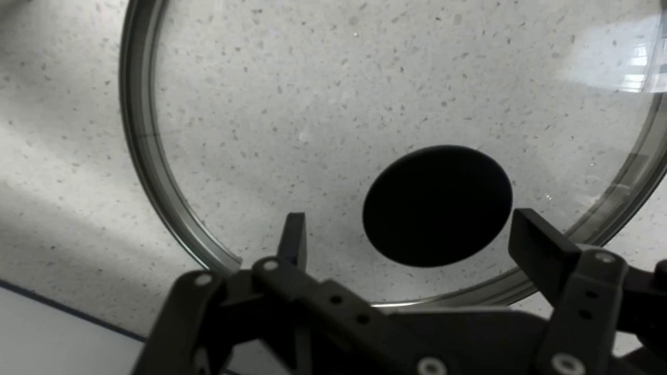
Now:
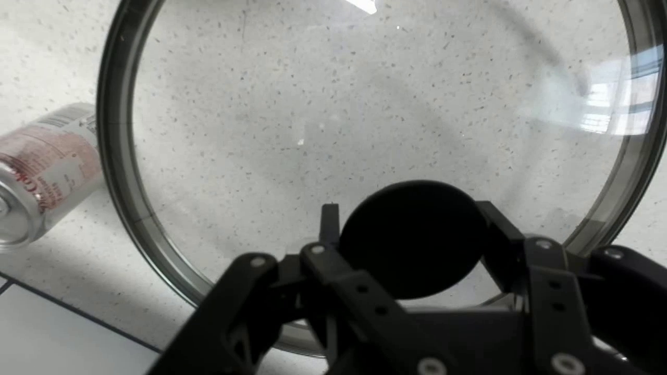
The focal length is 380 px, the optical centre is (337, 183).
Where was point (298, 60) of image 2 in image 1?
out of view
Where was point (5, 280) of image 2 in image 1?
out of view
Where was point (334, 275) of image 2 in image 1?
on the gripper
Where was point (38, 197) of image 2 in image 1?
out of view
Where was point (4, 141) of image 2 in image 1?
out of view
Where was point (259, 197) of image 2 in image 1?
[276, 61]
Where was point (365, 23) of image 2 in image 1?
out of view
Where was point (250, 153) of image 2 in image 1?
out of view
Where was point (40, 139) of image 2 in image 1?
out of view
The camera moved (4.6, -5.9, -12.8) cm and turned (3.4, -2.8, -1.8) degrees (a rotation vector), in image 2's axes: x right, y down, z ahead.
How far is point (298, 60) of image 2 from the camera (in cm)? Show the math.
Match in image 1: out of view, so can't triangulate
Estimated depth: about 25.9 cm
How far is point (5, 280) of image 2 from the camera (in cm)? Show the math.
Match in image 1: out of view, so can't triangulate
Estimated depth: about 35.8 cm
